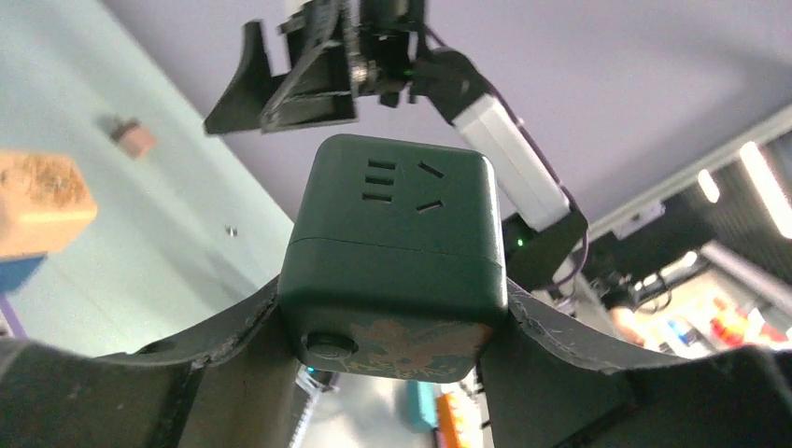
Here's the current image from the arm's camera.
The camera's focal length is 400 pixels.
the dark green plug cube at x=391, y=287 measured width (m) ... 0.055
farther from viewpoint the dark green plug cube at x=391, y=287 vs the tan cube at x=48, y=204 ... tan cube
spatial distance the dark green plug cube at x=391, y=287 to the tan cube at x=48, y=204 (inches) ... 11.5
